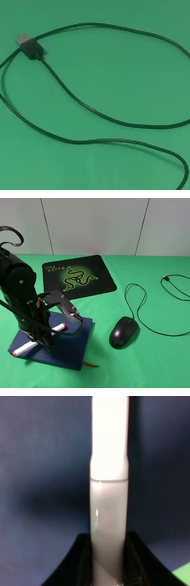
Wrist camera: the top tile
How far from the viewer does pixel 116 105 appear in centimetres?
47.7

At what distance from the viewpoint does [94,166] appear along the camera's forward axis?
0.434 m

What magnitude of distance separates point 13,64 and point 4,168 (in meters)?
0.116

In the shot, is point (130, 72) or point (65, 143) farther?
point (130, 72)

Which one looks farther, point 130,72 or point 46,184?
point 130,72

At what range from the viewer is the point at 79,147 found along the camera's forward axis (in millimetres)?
447

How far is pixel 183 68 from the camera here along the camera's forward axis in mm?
504

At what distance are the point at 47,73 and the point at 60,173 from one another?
0.109 m

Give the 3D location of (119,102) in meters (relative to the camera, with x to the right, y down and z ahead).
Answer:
(0.020, 0.006, 0.480)

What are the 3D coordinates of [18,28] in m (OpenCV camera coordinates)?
(-0.072, -0.063, 0.551)

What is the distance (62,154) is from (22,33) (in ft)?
0.497

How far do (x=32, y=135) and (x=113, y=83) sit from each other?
85 mm

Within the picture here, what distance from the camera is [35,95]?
488 mm

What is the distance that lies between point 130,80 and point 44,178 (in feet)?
0.396

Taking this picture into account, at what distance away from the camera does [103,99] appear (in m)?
0.482

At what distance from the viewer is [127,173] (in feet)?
1.408

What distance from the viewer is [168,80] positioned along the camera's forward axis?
495mm

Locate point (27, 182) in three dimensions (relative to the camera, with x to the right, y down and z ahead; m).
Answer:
(-0.049, 0.065, 0.425)

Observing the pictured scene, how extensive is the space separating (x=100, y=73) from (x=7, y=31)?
0.106 metres

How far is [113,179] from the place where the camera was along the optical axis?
425mm
